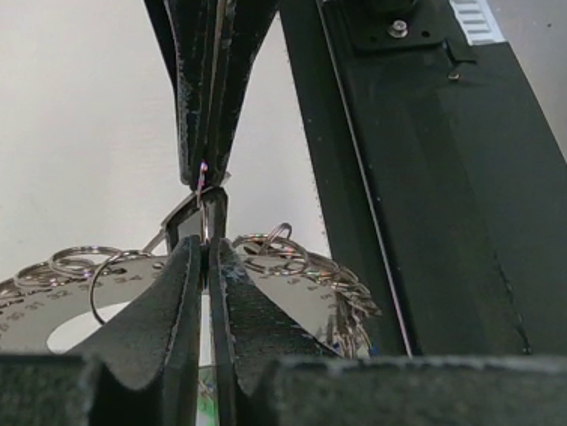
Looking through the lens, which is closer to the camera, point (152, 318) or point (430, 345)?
point (152, 318)

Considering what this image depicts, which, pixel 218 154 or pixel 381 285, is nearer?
pixel 218 154

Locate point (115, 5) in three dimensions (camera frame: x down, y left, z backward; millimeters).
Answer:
(-169, 136, -459)

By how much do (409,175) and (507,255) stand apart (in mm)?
77

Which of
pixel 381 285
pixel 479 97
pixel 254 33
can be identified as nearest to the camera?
pixel 254 33

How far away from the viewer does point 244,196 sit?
387 millimetres

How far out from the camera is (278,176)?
39.7cm

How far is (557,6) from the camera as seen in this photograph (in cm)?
48.5

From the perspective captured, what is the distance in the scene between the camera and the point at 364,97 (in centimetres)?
43.1

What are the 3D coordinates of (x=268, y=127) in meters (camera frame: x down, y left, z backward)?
(-0.061, 0.011, -0.416)

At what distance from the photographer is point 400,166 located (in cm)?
40.6

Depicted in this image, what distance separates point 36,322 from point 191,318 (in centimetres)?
11.5

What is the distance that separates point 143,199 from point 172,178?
0.02 metres

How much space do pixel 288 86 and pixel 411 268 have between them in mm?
159

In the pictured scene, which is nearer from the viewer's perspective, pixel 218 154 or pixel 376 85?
pixel 218 154

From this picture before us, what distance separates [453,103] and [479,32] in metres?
0.08

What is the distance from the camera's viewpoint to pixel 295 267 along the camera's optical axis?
0.18 metres

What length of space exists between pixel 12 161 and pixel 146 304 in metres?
0.33

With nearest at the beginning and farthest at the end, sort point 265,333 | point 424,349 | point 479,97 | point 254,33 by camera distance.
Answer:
point 265,333
point 254,33
point 424,349
point 479,97

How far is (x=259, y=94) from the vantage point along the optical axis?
16.88 inches

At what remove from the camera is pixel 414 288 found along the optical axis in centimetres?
36.6

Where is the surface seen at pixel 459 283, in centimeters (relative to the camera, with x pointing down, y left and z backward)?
(4.2, -10.4, -36.9)

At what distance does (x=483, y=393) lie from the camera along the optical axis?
0.04 metres
